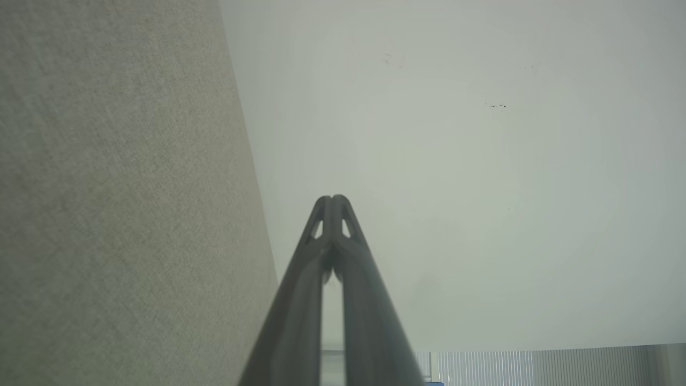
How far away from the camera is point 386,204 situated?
0.642 m

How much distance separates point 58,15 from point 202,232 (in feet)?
0.602

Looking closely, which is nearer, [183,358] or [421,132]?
[183,358]

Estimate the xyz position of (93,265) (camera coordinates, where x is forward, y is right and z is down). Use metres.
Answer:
(0.143, -0.140, 0.046)

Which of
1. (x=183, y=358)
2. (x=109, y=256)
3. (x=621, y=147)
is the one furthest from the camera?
(x=621, y=147)

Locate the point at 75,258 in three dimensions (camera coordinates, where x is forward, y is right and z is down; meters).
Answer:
(0.133, -0.141, 0.039)

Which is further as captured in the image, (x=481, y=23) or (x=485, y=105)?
(x=485, y=105)

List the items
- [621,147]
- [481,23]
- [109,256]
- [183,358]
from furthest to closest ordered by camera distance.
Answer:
[621,147]
[481,23]
[183,358]
[109,256]

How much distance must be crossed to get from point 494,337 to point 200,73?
1.013 meters

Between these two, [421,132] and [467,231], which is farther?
[467,231]

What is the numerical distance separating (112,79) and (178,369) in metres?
0.230

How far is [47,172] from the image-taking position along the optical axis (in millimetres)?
118

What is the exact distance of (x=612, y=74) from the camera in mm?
477

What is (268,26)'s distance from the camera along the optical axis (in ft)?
1.636

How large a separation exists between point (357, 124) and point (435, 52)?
203 millimetres

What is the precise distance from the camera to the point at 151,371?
0.187m

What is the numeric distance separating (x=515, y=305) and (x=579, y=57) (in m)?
0.655

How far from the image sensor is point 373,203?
2.109ft

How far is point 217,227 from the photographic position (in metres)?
0.275

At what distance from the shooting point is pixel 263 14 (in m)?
0.489

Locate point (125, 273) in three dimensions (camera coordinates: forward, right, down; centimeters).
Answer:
(16.4, -13.9, 5.7)

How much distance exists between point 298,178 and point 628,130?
2.340 feet

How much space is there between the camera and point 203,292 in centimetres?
25.1
